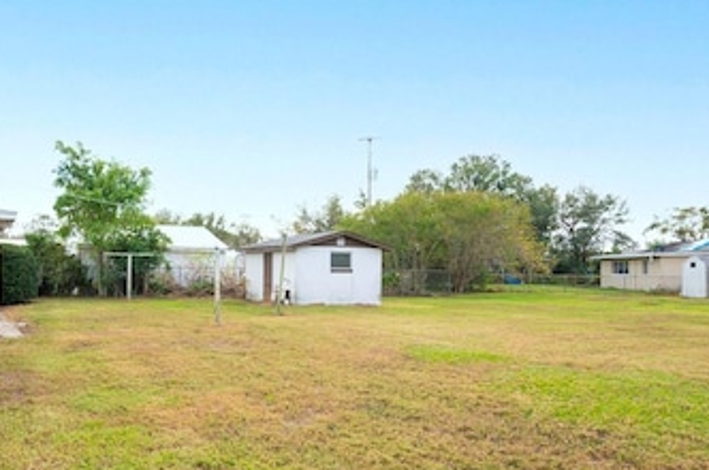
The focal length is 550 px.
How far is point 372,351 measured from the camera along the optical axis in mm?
9336

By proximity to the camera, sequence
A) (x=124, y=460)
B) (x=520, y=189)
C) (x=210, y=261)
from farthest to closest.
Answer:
(x=520, y=189) → (x=210, y=261) → (x=124, y=460)

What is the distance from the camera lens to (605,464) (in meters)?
4.46

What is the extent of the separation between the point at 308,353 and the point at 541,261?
2767cm

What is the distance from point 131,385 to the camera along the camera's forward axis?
6095 millimetres

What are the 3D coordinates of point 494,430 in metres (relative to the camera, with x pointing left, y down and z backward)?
(-1.18, 1.76, -5.16)

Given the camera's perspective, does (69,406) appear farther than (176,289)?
No

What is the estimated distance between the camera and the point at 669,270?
35.0 metres

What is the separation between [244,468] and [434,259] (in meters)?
26.1

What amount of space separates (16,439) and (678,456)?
17.4ft

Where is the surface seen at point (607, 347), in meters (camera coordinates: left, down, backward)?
(-4.28, 2.04, -10.72)

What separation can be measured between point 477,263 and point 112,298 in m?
18.2

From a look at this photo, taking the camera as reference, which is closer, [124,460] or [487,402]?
[124,460]

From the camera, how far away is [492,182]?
4858 centimetres

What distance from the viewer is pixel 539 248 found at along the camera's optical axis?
35535mm

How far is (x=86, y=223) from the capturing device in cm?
2183

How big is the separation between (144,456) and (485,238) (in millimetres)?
26512

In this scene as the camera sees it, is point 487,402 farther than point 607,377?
No

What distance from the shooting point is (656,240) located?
5073cm

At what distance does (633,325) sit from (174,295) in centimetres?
1542

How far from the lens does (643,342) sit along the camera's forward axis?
11472mm

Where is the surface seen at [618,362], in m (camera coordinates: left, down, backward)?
(-3.75, 1.93, -9.03)

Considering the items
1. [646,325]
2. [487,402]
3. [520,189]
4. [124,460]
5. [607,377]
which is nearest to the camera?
[124,460]
